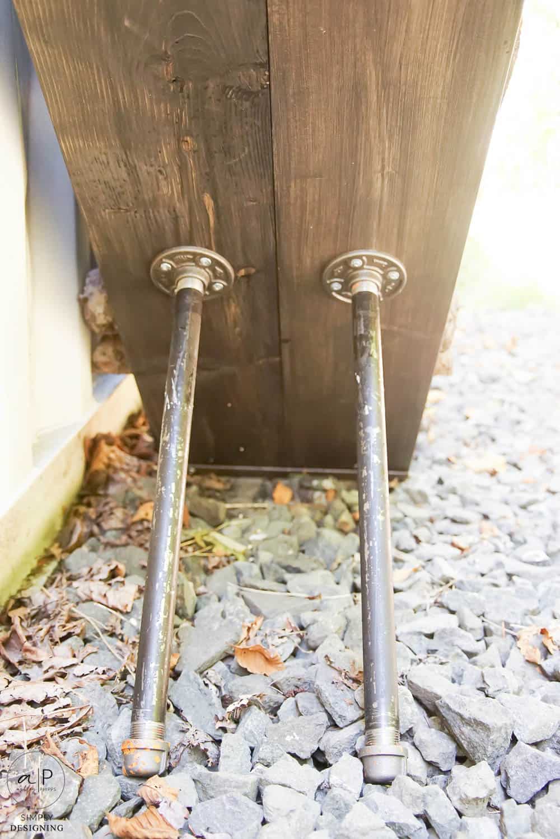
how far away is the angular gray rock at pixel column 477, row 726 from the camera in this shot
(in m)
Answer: 0.786
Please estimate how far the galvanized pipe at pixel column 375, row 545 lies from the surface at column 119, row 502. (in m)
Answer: 0.405
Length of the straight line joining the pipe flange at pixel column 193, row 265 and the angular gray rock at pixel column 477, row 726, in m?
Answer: 0.503
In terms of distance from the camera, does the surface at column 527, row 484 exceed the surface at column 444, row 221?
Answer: yes
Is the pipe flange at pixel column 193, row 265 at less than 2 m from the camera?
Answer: yes
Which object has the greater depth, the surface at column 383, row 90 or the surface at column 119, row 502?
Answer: surface at column 119, row 502
